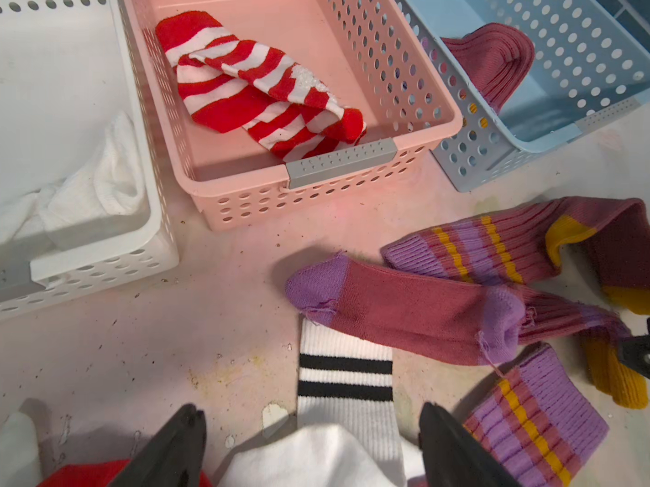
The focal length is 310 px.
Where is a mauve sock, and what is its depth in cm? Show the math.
Pixel: (455, 322)
Opposite edges: (286, 285), (518, 332)
Span in pixels = √((518 − 286)² + (332 − 285)²) = 237 px
Real span ≈ 17.5 cm
Depth = focal length × real span ÷ span in pixels = 310 × 17.5 ÷ 237 = 22.9 cm
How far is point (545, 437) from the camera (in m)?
0.233
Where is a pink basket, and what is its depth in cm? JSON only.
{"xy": [321, 9], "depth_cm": 37.6}
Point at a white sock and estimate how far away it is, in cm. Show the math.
Pixel: (345, 366)
Opposite edges: (297, 408), (392, 398)
Span in pixels = √((392 − 297)² + (408 − 398)²) = 96 px
Real span ≈ 7.1 cm
Depth = focal length × real span ÷ span in pixels = 310 × 7.1 ÷ 96 = 22.9 cm
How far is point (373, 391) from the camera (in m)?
0.229
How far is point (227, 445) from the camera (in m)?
0.206
